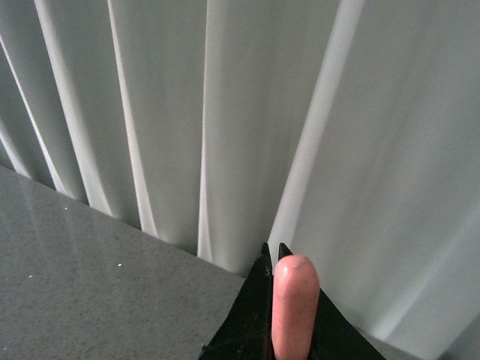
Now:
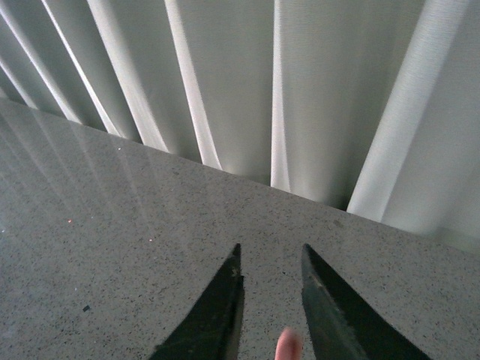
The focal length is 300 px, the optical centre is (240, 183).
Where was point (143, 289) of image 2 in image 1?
[72, 348]
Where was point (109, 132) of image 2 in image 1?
[57, 190]
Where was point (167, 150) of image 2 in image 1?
[111, 214]
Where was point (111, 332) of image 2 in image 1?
out of view
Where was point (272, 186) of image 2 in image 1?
[198, 256]
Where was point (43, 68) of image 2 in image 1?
[2, 127]
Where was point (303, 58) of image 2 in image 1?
[221, 173]
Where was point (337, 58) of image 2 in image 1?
[246, 174]
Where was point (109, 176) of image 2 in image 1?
[52, 235]
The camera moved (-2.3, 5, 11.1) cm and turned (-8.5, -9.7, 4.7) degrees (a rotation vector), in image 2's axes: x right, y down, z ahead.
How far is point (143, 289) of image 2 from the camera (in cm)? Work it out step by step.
In image 1: (72, 348)
Lens distortion: small
Without the rotation = (72, 348) rotated by (8.5, 9.7, -4.7) degrees = (152, 294)
Shift in x = 152 - 143 = 9 px, too small to triangulate
Estimated depth ~ 35.7 cm
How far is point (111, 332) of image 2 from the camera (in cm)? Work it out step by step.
In image 1: out of view, so can't triangulate
Estimated depth ~ 32.2 cm
